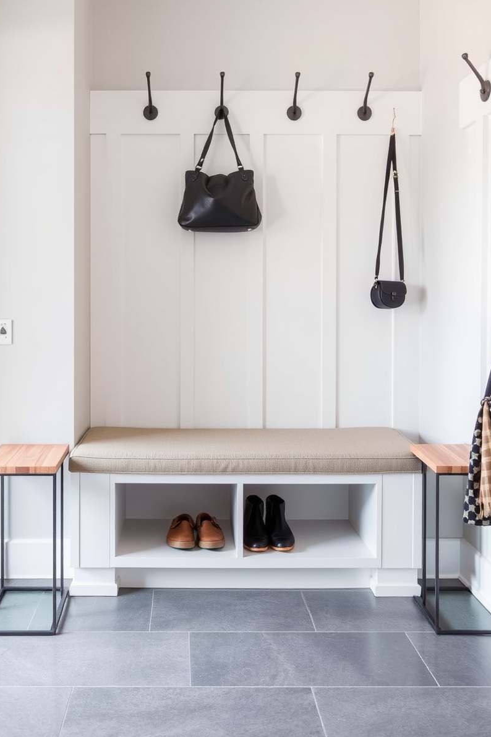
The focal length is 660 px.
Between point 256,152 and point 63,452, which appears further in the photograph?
point 256,152

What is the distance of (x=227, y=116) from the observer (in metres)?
2.73

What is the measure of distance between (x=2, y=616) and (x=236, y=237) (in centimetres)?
170

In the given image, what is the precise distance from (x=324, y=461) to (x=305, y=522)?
1.84ft

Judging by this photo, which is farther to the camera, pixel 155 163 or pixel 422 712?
pixel 155 163

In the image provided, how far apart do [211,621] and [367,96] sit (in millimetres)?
2152

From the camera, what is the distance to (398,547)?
2.42m

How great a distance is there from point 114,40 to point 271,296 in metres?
1.28

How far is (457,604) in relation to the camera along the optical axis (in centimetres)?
238

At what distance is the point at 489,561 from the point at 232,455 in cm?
98

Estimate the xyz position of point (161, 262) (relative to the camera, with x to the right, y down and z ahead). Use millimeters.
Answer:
(-360, -453, 2777)

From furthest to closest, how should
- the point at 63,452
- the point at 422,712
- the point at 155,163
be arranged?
the point at 155,163 → the point at 63,452 → the point at 422,712

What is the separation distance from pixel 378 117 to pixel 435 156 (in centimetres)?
31

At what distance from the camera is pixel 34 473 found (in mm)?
2097

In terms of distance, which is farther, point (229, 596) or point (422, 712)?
point (229, 596)

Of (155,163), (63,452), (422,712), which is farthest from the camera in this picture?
(155,163)

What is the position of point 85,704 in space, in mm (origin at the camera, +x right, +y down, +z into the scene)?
(-424, 886, 1739)

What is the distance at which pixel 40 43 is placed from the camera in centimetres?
238

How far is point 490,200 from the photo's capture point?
2.24 metres

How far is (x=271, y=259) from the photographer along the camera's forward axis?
2.80m

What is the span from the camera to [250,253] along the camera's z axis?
2.79 meters

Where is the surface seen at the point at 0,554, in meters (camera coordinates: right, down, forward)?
(-0.95, 0.72, 2.54)

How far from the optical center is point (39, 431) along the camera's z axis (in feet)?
8.14
